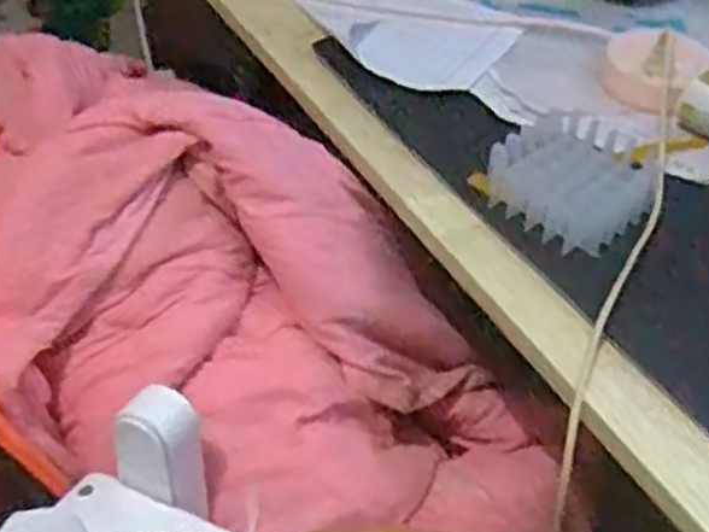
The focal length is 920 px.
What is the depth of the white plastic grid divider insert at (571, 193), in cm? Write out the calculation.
Endpoints: (487, 179), (656, 179)
Actual size ~ 12.9 cm
Size in pixels = 656 - 487 = 169 px
Depth = focal length * actual size / size in pixels = 920 * 12.9 / 169 = 70.2 cm
